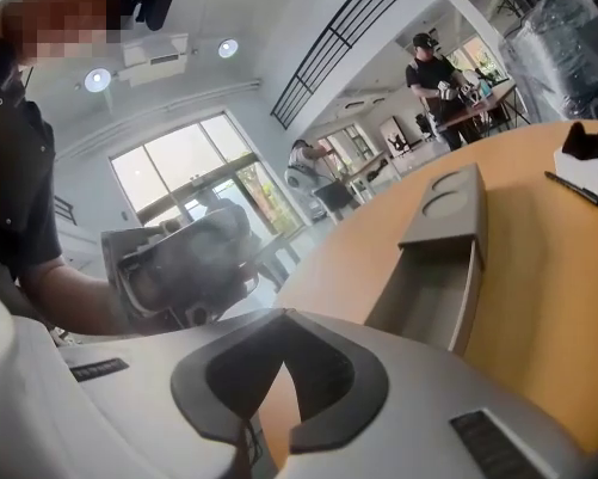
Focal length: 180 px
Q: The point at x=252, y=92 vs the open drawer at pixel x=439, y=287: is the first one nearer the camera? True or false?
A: false
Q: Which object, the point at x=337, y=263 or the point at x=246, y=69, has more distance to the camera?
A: the point at x=246, y=69
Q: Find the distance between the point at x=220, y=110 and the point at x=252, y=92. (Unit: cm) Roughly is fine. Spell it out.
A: one hundred fifty-six centimetres
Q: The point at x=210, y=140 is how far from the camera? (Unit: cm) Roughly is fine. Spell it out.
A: four hundred eighty-six centimetres
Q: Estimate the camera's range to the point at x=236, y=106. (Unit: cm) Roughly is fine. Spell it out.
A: five hundred four centimetres
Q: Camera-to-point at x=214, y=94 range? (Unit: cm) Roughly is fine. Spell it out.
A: four hundred thirty-two centimetres
